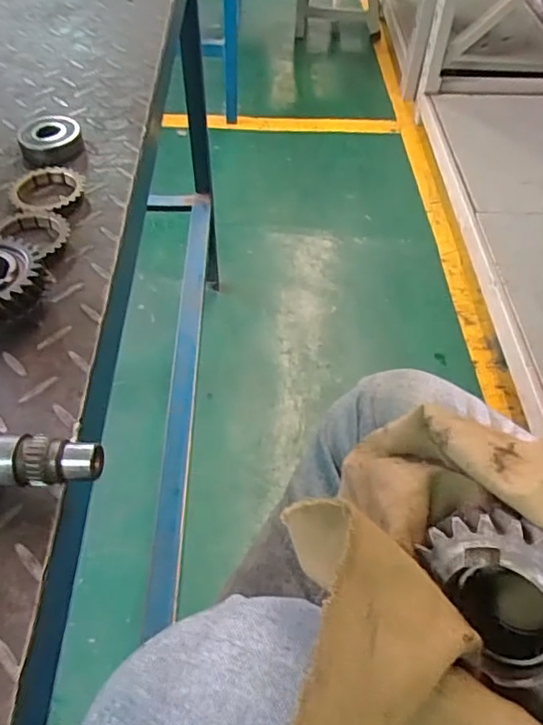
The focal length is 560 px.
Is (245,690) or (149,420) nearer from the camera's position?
(245,690)

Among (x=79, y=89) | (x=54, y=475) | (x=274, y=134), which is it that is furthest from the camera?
(x=274, y=134)

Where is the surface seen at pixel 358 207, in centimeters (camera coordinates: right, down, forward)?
(26.1, -46.3, 167.3)

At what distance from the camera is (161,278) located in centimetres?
139.4

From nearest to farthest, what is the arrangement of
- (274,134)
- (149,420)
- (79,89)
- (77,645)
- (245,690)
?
1. (245,690)
2. (79,89)
3. (77,645)
4. (149,420)
5. (274,134)

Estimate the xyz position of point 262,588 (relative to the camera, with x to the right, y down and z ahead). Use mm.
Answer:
(-7, 187, 464)

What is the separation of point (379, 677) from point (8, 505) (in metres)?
0.21

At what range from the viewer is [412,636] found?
13.9 cm

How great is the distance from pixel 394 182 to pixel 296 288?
62.3 cm

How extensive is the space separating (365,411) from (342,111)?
2220 mm

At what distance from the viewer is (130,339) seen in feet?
4.08

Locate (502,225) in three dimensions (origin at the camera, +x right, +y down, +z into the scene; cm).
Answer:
(58.0, -34.4, 140.6)

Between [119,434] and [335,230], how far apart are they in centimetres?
85.2

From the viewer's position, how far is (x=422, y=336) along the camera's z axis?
1.29 m

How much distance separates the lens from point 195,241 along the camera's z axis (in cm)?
111.2

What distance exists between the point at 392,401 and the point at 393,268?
3.446 feet

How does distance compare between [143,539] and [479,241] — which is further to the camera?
[479,241]

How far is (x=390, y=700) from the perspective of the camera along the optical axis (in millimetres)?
129

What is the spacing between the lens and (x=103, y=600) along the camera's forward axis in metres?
0.90

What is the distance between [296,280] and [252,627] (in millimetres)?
1276

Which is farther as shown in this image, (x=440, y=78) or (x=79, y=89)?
(x=440, y=78)

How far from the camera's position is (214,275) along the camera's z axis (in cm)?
137.7

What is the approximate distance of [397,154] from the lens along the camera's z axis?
1.88 meters
